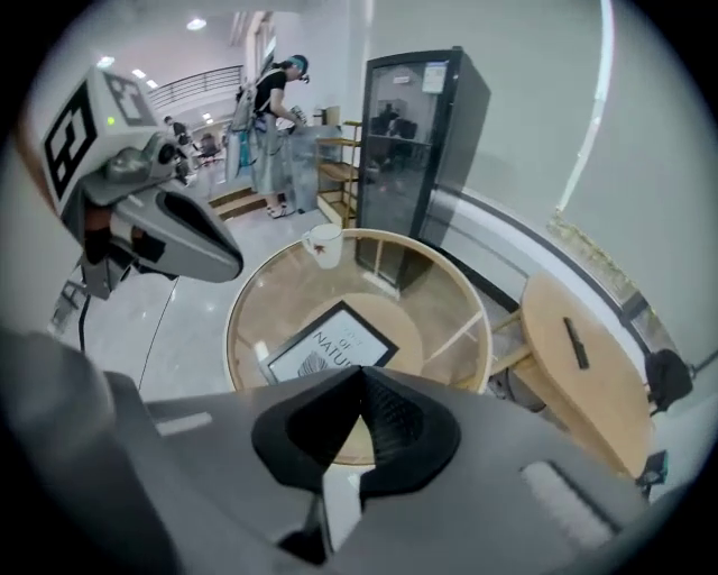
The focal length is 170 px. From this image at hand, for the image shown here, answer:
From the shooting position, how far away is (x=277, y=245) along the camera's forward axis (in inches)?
49.82

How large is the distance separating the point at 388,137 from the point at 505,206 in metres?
0.85

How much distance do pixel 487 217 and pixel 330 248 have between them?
1.05 meters

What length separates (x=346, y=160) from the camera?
1395 mm

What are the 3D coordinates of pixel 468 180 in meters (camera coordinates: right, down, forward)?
(0.708, -0.693, 0.911)

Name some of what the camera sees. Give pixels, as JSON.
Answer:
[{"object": "glass door", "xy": [416, 136]}]

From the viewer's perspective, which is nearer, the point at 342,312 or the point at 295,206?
the point at 342,312

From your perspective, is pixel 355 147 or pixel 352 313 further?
pixel 355 147

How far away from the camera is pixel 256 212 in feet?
5.31

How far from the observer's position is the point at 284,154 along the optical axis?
3.858 feet

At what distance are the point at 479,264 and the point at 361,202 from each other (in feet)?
2.66

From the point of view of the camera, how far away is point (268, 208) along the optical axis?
1.54 meters

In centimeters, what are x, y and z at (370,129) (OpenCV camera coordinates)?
(3.6, -62.2, 54.0)

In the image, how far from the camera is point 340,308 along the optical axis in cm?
32.8

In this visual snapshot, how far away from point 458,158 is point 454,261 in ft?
2.30

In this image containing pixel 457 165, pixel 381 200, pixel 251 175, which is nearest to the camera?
pixel 457 165

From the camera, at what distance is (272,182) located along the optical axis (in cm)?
127.2

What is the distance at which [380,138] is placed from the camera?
21.25 inches
